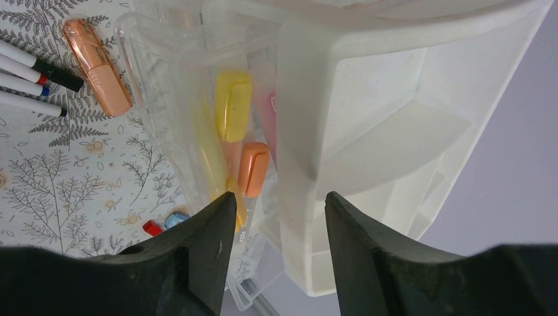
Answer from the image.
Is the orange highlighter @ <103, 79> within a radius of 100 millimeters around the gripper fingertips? no
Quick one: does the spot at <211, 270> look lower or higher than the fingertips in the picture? lower
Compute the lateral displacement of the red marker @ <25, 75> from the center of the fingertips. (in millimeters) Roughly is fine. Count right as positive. -198
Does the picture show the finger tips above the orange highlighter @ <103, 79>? no
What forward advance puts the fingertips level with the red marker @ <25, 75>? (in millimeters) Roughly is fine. 109
